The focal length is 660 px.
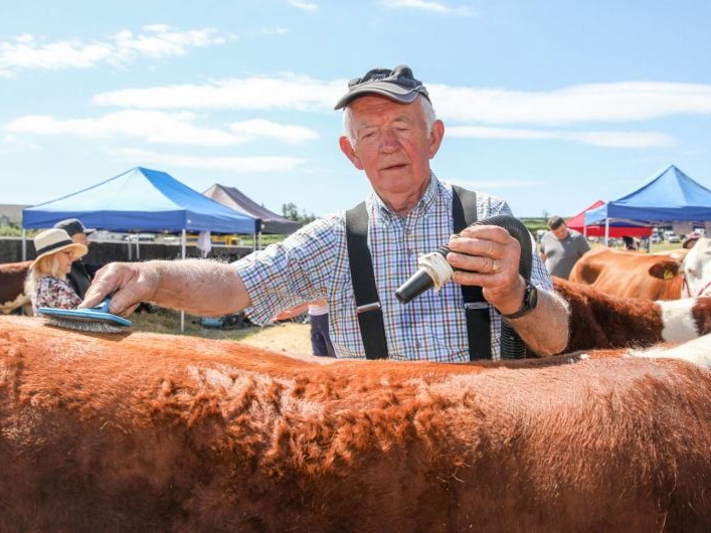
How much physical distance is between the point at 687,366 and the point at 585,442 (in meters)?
0.36

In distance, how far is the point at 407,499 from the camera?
1.27 meters

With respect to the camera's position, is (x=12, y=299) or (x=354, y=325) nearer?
(x=354, y=325)

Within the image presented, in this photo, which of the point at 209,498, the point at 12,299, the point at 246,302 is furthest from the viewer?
the point at 12,299

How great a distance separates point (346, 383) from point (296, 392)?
0.38ft

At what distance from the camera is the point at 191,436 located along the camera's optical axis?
1.29m

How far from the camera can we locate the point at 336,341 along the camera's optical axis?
8.98ft

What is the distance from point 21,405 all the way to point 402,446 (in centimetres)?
72

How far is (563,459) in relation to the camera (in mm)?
1330

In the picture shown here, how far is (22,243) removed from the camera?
540 inches

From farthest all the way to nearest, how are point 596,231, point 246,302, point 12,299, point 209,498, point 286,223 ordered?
point 596,231 > point 286,223 > point 12,299 > point 246,302 > point 209,498

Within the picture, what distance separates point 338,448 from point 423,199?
1.55 m

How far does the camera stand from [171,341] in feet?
5.62

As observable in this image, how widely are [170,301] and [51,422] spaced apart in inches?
42.5

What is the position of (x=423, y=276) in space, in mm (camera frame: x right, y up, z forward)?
(184, -26, 1775)

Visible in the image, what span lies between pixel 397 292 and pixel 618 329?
318 centimetres

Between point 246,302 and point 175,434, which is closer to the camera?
point 175,434

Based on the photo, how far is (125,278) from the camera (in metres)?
2.10

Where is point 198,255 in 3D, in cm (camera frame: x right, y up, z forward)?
(-401, 27, 1737)

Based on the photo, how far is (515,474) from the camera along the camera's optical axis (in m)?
1.32

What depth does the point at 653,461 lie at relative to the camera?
1.33 m

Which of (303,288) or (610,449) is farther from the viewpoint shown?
(303,288)

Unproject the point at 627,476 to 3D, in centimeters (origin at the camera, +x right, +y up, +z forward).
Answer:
(55, -43, 131)
